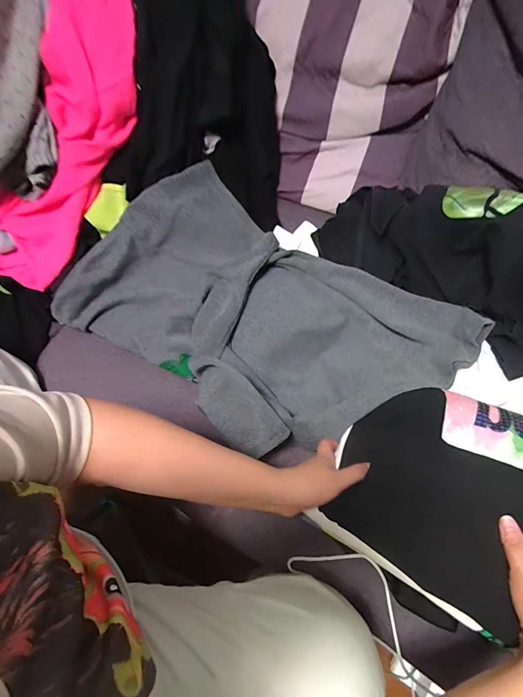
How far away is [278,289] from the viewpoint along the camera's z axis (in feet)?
2.026

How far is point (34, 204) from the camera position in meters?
0.651

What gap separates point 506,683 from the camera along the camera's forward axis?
0.241 metres

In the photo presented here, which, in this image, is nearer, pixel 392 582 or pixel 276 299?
pixel 392 582

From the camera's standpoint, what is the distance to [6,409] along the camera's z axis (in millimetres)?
283

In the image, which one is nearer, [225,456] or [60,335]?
[225,456]

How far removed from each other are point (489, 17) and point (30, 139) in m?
0.721

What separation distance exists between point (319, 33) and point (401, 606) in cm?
89.6

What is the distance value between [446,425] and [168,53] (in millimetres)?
695

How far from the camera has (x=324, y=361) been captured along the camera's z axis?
603 millimetres

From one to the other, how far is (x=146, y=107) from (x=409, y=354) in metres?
0.586

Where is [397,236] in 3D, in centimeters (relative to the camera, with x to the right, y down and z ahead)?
(22.9, -17.5, 57.5)

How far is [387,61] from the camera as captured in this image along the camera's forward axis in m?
0.620

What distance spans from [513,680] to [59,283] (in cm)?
81.3

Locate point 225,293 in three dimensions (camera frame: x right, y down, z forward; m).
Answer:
(-0.061, -0.086, 0.614)

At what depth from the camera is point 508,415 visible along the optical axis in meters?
0.406

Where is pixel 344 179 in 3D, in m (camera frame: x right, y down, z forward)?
(0.165, -0.313, 0.694)

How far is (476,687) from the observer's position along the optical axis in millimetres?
252

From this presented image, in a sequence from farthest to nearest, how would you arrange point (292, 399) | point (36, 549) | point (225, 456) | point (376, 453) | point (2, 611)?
point (292, 399) > point (376, 453) > point (225, 456) > point (36, 549) > point (2, 611)

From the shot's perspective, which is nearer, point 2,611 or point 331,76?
point 2,611

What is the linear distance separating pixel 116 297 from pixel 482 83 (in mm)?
675

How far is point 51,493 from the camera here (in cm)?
28.0

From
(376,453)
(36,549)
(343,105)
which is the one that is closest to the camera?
(36,549)
